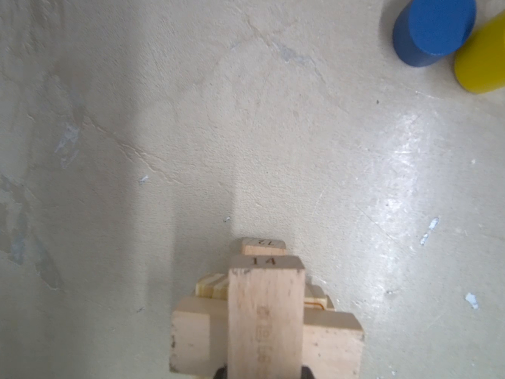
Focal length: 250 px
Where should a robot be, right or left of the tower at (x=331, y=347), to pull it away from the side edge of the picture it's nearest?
Left
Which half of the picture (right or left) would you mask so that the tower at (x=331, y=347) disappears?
Right
